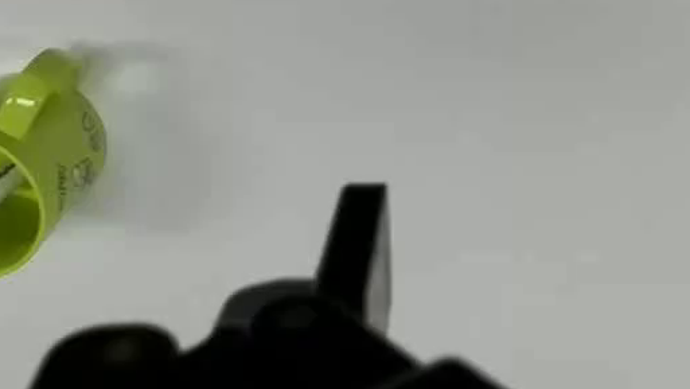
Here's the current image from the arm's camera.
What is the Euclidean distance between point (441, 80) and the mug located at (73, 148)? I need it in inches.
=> 8.3 inches or so.
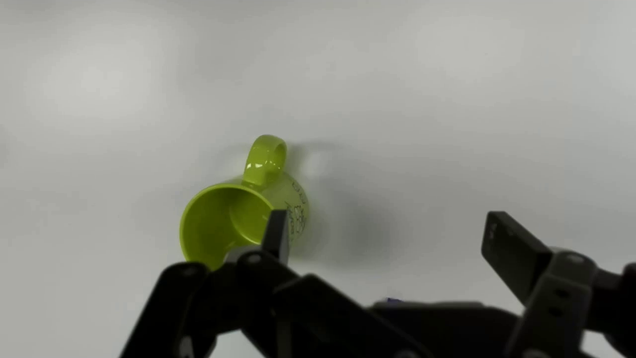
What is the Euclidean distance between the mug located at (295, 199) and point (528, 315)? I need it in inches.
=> 10.1 inches or so.
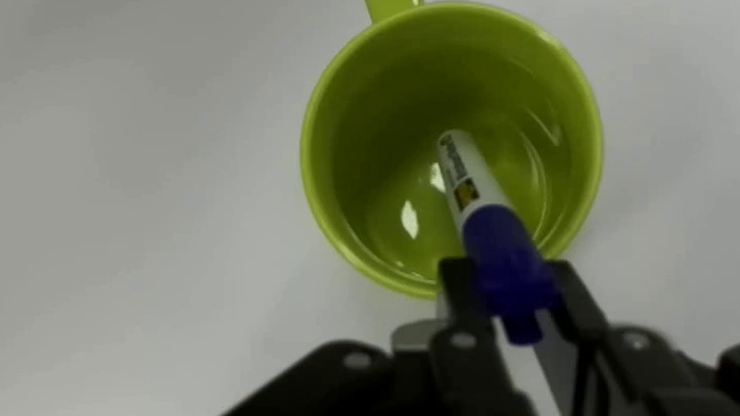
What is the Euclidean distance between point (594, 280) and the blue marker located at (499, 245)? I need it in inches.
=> 5.4 inches or so.
